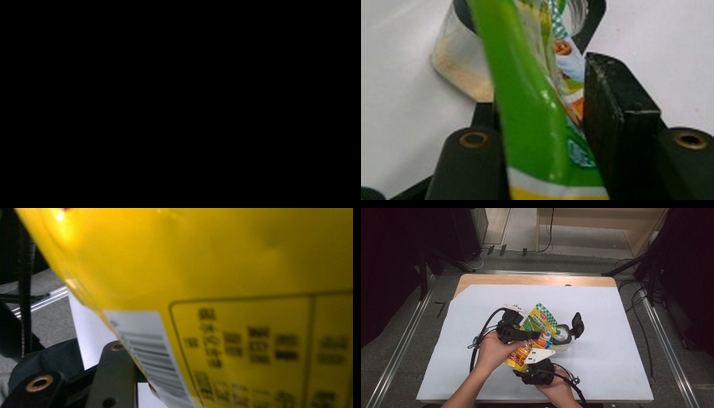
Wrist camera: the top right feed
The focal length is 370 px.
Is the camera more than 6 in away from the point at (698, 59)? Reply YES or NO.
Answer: YES
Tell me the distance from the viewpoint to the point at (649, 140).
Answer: I'd estimate 7.9 cm.
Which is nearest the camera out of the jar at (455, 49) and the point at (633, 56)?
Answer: Pretty sure it's the jar at (455, 49).
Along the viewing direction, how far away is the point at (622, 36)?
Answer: 33.2 cm.
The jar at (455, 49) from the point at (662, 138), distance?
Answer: Around 16.2 cm.
